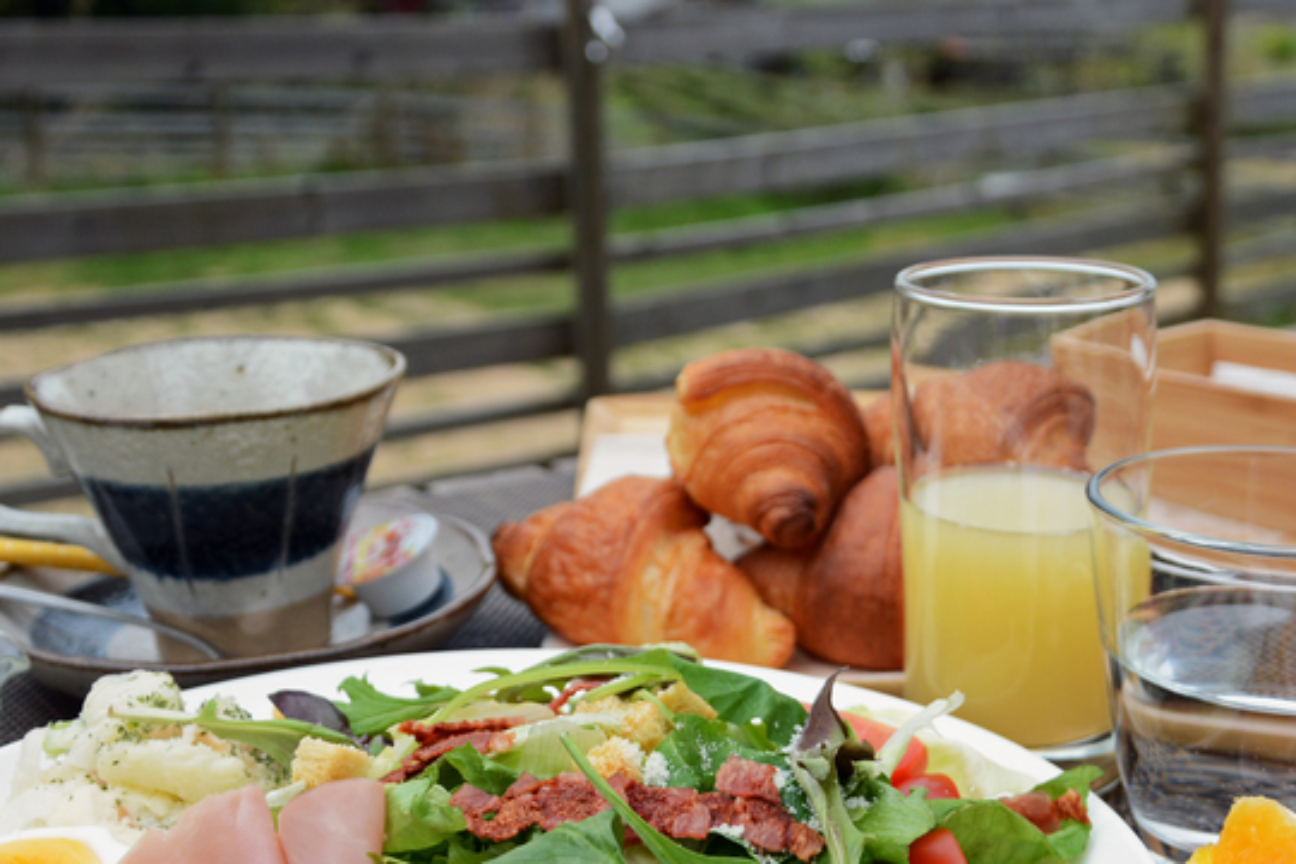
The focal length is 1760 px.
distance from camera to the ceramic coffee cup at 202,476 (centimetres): 44
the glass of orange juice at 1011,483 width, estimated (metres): 0.06
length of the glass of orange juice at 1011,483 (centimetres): 12
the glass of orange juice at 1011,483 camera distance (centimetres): 44
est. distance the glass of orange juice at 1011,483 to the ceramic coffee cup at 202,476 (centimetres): 20
